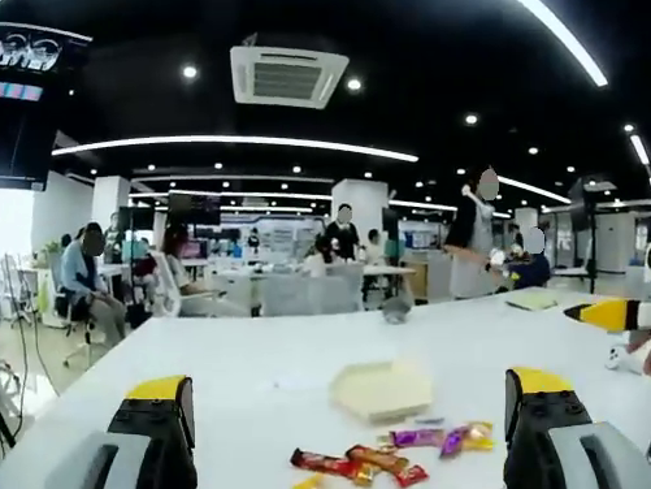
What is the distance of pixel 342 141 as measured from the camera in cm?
416.4

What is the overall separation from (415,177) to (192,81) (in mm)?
4812

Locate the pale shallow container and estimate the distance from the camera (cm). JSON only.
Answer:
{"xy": [381, 390], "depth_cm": 49.6}

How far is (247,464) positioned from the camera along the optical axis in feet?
0.920

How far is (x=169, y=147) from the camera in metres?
4.183

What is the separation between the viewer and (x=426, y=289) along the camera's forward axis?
437.1 cm

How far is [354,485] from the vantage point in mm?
247

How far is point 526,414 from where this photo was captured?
2.25 inches

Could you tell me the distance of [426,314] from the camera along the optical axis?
3.747 ft

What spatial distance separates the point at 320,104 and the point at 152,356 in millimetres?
2680

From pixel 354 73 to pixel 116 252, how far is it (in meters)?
4.014

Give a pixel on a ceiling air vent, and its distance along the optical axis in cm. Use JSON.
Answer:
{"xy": [289, 73], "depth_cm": 202.9}

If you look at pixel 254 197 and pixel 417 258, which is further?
pixel 254 197

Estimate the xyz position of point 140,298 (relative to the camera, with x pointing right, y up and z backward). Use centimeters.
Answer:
(-282.8, -79.9, -346.0)

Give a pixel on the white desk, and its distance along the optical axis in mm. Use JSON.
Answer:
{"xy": [246, 383], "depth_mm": 535}

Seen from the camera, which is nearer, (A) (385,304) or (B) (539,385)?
(B) (539,385)

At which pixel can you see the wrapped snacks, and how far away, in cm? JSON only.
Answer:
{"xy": [369, 461], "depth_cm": 28.5}

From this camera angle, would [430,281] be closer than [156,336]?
No

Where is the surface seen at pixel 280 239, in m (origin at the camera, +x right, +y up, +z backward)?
(-0.909, 0.091, -5.456)

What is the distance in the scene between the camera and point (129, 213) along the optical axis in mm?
3112

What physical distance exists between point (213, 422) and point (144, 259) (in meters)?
4.097
